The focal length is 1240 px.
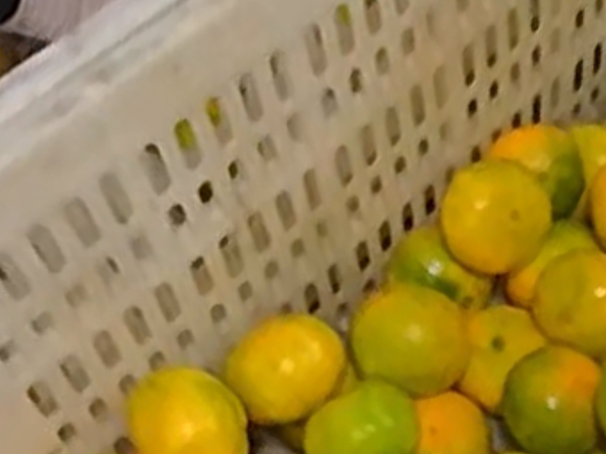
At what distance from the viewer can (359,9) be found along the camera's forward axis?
622 millimetres

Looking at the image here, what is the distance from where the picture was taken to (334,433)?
0.665 m

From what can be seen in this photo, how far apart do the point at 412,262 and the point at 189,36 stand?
255 mm

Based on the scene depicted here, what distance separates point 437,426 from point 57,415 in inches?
8.05

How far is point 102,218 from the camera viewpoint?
1.913 feet

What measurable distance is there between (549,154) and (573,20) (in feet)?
0.286

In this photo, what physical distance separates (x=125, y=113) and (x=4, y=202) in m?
0.062

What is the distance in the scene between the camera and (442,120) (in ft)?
2.435

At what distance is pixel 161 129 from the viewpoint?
1.892 feet

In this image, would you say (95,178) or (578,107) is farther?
(578,107)

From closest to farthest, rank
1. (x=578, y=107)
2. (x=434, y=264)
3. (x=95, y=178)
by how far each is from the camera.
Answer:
(x=95, y=178) < (x=434, y=264) < (x=578, y=107)

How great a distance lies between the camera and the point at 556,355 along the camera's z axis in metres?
0.678

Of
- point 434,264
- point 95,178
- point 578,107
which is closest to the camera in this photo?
point 95,178

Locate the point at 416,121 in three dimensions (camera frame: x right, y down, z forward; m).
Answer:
(0.066, -0.060, 0.721)

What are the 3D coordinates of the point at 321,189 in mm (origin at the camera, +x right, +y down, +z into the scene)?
(12, -20, 686)

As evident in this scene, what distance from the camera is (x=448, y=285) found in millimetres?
756

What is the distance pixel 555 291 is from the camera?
2.327 feet

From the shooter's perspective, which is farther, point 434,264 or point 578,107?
point 578,107

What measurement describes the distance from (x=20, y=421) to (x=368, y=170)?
0.226 m

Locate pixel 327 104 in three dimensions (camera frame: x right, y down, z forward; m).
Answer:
(0.014, -0.062, 0.649)

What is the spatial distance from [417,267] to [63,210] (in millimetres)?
262

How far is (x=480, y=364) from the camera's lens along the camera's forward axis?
0.734 m
